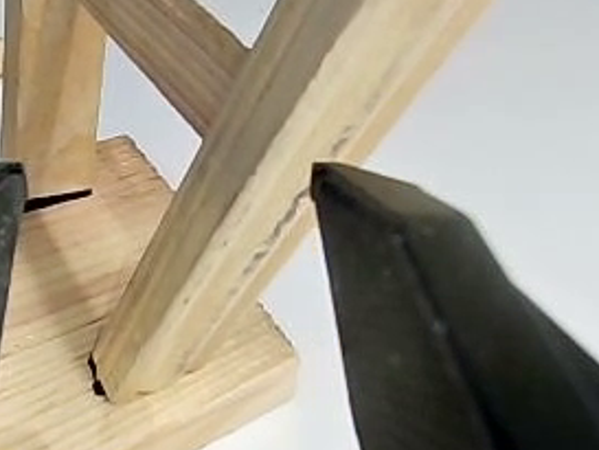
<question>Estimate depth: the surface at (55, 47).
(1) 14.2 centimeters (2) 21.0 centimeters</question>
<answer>2</answer>
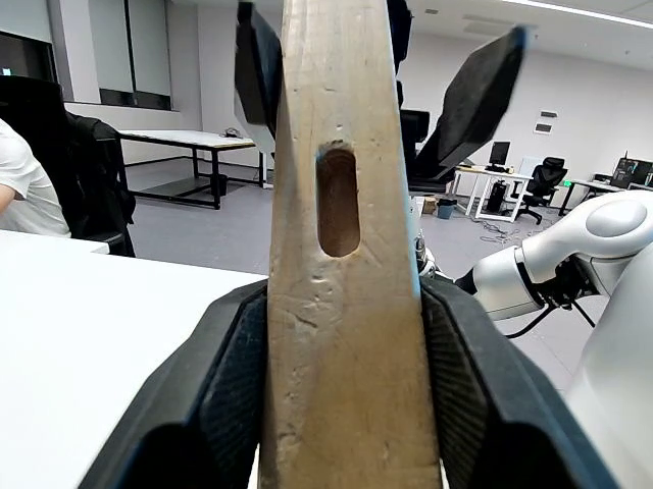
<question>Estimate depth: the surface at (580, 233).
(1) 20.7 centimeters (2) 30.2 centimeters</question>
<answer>2</answer>
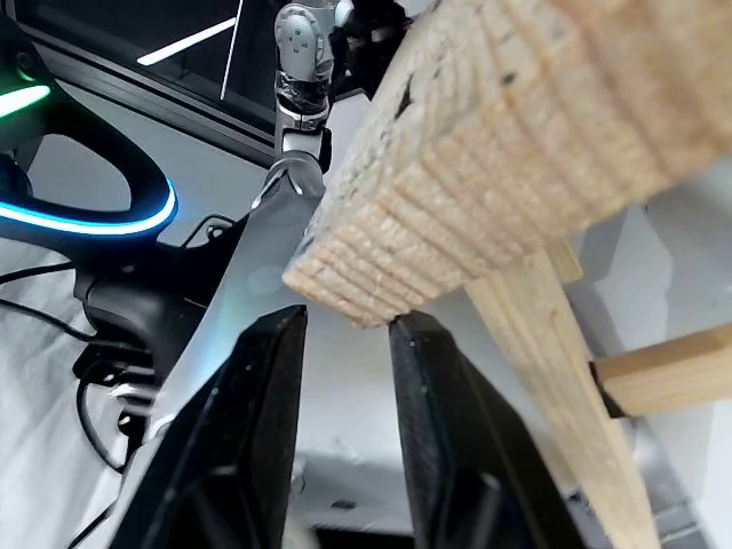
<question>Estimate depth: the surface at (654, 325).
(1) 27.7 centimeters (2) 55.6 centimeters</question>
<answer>1</answer>
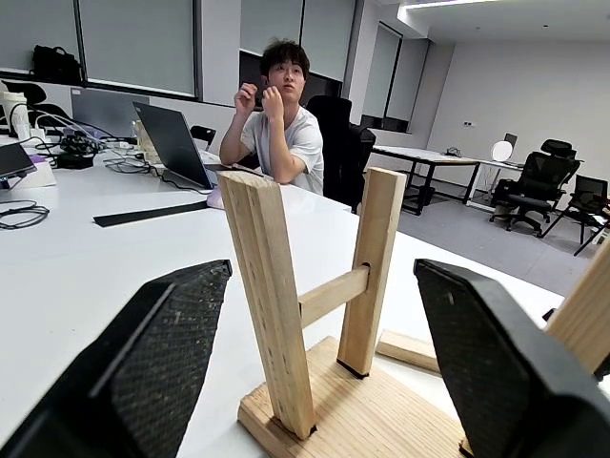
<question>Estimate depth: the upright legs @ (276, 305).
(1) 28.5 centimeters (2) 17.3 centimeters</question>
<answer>2</answer>
